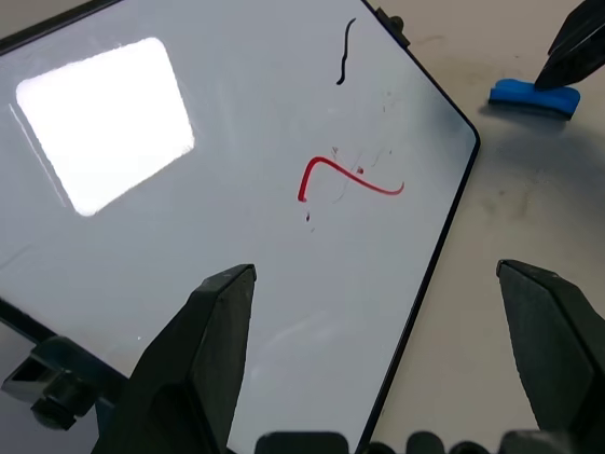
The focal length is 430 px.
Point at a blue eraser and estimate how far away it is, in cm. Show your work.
Location: (511, 92)
Edge pixels: (493, 88), (577, 105)
Apparent size = sqrt((577 - 493)^2 + (105 - 88)^2) = 86 px
True size ≈ 6.9 cm
Depth = focal length * true size / apparent size = 430 * 6.9 / 86 = 34.5 cm
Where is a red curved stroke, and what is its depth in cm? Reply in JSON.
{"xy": [315, 161], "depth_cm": 22.3}
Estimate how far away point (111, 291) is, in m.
0.144
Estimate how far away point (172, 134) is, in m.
0.176
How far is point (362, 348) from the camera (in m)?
0.201
